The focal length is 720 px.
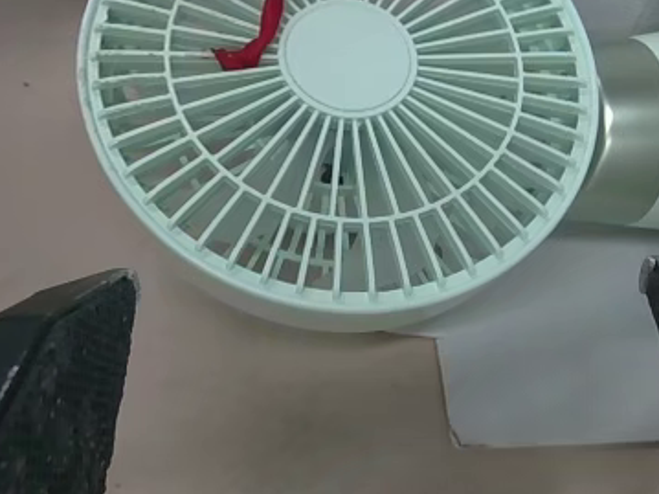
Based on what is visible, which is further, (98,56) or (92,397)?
(98,56)

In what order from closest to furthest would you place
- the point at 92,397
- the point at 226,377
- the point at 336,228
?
the point at 92,397
the point at 336,228
the point at 226,377

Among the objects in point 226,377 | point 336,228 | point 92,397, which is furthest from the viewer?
point 226,377

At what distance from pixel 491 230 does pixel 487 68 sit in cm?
5.1

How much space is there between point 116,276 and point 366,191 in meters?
0.10

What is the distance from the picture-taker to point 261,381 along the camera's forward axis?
225mm

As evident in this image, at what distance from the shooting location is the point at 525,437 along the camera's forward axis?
21.9cm

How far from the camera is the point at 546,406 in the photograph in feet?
0.74

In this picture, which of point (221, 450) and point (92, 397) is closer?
point (92, 397)

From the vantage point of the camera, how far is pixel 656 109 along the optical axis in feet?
0.73

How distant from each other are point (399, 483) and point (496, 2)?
0.14 metres

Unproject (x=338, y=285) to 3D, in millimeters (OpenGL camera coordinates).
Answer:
(2, -9, -178)

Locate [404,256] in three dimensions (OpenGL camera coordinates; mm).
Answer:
(19, -2, -185)

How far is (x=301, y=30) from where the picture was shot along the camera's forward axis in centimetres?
20.8

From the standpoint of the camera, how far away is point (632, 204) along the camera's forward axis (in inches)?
9.35

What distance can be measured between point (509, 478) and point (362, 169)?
0.328 ft

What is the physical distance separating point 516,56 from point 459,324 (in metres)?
0.09

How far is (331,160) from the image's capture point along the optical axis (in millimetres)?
195

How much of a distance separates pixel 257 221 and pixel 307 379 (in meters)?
0.06

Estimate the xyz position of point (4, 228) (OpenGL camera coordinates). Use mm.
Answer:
(-114, 7, -254)

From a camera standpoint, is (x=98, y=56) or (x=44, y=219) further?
(x=44, y=219)

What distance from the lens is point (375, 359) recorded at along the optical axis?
232mm

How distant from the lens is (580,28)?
0.21m
